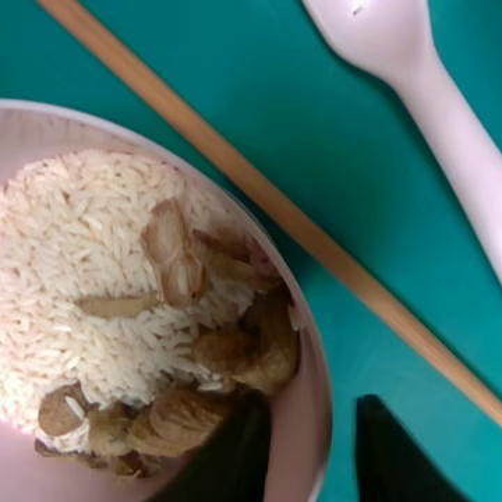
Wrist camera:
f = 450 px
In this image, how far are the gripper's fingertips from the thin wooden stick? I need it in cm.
11.1 centimeters.
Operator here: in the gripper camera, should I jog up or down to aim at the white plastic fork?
Up.
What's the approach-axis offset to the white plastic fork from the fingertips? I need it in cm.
5.4 centimeters.
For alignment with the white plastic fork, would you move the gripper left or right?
Right.
